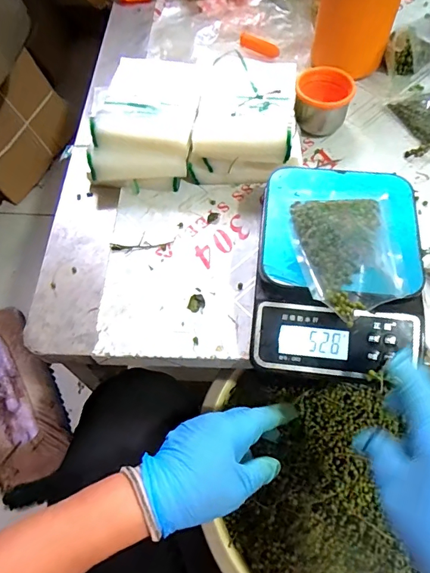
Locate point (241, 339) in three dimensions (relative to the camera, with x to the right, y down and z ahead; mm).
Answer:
(26, 51, 408)

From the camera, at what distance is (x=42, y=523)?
30.4 centimetres

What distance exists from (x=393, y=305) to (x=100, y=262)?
29.7 centimetres

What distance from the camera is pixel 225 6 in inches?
25.46

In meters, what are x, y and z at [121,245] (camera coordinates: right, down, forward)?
(-0.102, -0.045, 0.463)

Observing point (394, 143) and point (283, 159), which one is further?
point (394, 143)

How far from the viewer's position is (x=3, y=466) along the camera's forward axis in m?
0.733

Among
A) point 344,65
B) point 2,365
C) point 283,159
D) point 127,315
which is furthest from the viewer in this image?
point 2,365

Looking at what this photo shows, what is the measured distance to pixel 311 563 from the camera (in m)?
0.425

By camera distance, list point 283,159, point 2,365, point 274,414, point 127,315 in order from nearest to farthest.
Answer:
1. point 274,414
2. point 127,315
3. point 283,159
4. point 2,365

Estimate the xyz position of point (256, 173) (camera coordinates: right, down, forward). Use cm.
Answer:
(4.8, -13.1, 48.7)

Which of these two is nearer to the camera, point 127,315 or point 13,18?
point 127,315

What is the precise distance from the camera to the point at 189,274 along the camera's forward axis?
1.462ft

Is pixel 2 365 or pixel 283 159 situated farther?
pixel 2 365

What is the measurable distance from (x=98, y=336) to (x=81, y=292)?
0.056 metres

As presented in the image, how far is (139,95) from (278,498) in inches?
18.92

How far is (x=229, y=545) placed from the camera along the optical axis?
0.421 metres

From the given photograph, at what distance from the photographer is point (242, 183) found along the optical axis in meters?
0.501

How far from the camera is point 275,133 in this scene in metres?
0.456

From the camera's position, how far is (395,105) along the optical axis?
55.3cm

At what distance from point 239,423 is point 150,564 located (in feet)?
0.542

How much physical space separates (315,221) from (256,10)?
44.2 cm

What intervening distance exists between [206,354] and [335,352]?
118 millimetres
